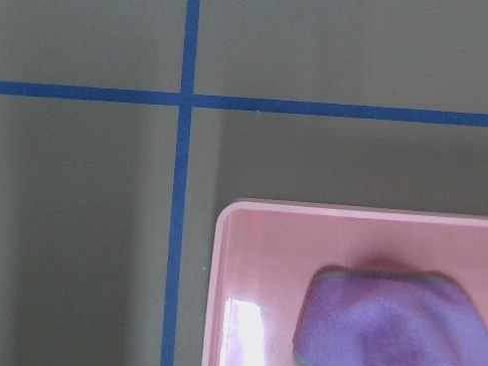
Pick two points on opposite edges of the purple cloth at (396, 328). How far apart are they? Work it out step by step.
True size ≈ 14.4 cm
Endpoints: (297, 328), (485, 328)
Size in pixels = 485 - 297 = 188 px
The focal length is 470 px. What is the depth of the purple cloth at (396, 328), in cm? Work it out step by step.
Depth = focal length × true size / size in pixels = 470 × 14.4 / 188 = 36.0 cm
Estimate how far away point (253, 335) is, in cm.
36.3
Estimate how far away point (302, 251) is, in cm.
36.4
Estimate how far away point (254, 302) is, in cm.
36.2
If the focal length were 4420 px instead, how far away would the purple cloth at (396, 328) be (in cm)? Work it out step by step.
Depth = focal length × true size / size in pixels = 4420 × 14.4 / 188 = 338.6 cm
